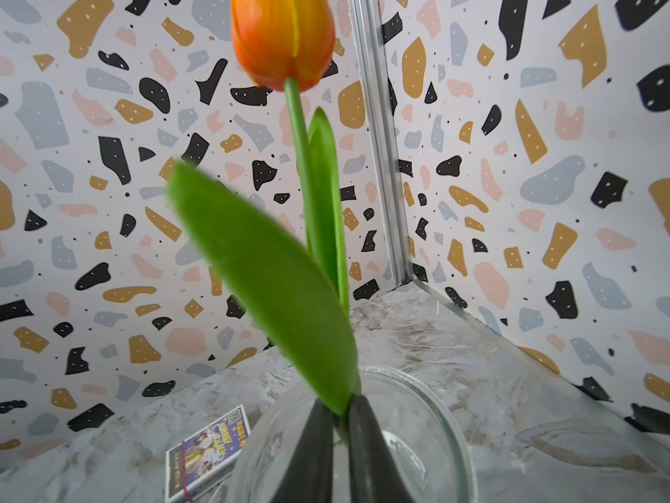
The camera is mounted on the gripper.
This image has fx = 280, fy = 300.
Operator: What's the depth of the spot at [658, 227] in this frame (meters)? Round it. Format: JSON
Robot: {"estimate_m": 0.21}
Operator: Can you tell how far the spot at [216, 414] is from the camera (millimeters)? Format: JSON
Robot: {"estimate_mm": 376}
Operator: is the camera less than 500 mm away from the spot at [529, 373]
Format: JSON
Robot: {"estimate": true}
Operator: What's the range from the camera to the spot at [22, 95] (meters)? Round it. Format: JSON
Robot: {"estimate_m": 0.34}
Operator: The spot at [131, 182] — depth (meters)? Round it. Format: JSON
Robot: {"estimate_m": 0.40}
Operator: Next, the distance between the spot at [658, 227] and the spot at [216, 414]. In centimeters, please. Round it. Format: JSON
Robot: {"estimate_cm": 49}
